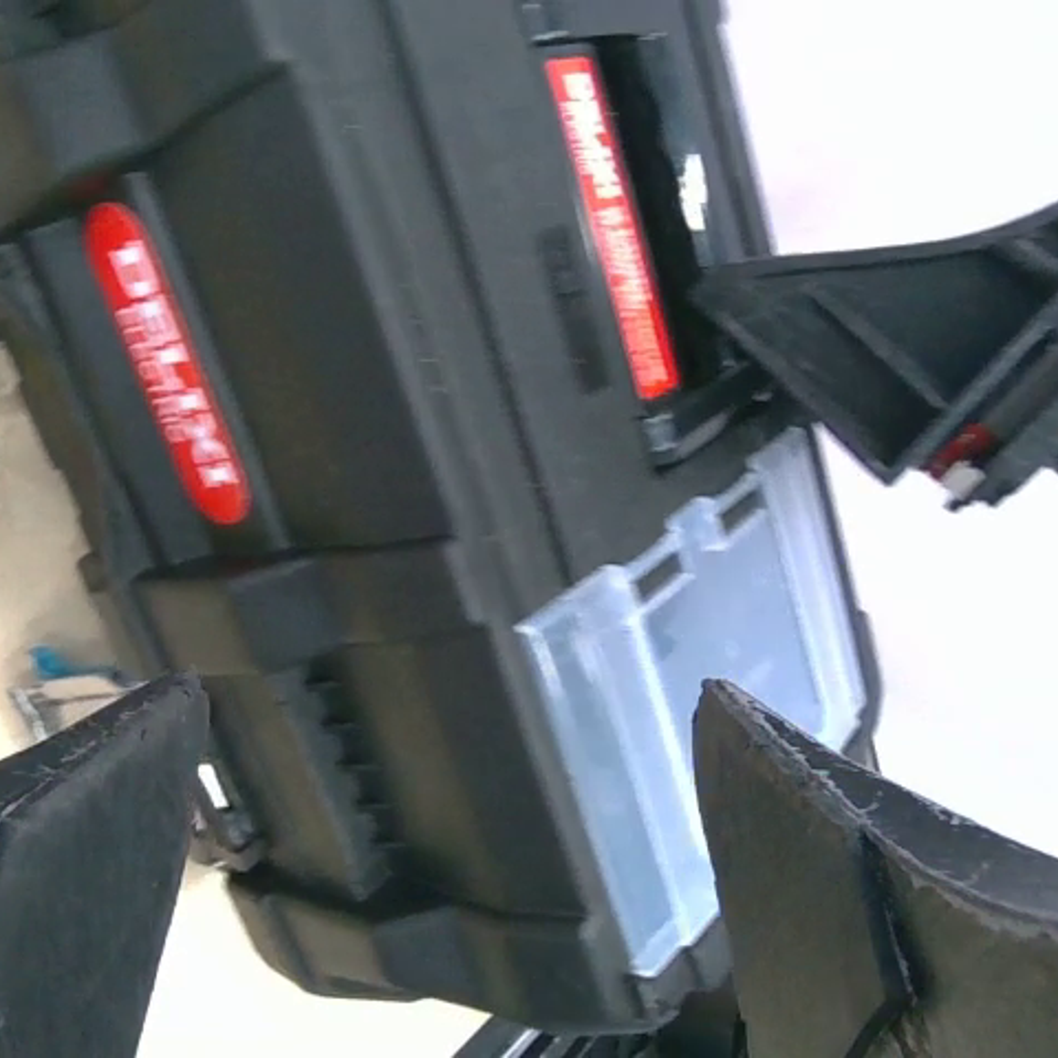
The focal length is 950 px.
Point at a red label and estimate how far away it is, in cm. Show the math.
Pixel: (133, 281)
Endpoints: (103, 206), (231, 523)
Size in pixels = √((231 − 103)² + (523 − 206)²) = 342 px
Actual size ≈ 7.6 cm
Depth = focal length × actual size ÷ size in pixels = 950 × 7.6 ÷ 342 = 21.1 cm
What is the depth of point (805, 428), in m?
0.30
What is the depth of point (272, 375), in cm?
20.8
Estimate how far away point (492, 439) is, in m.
0.20
